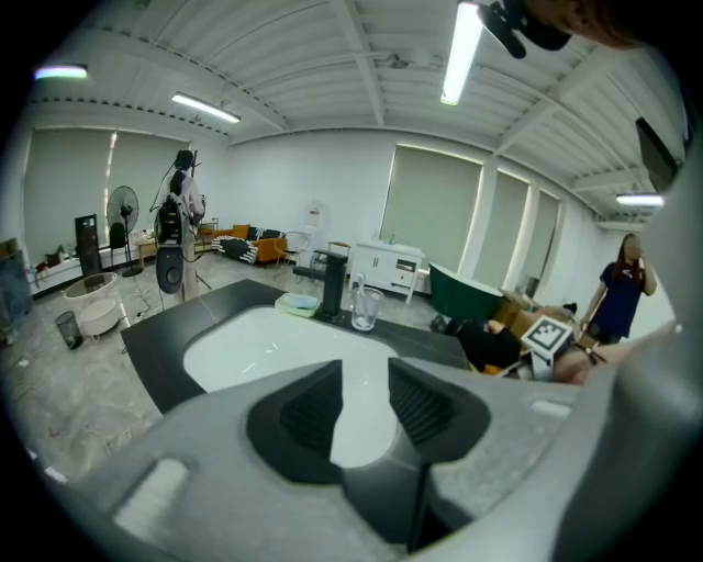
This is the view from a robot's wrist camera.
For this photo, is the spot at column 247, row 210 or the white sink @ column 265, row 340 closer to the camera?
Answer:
the white sink @ column 265, row 340
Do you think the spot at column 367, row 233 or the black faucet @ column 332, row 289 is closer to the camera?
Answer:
the black faucet @ column 332, row 289
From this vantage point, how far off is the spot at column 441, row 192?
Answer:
2.32m
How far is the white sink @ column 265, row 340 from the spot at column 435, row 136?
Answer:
3.25m
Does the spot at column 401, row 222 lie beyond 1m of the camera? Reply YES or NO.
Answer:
YES
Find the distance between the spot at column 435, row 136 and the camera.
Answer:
2.02m
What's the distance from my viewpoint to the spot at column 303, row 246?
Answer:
2.56m
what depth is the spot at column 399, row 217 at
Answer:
2.56m
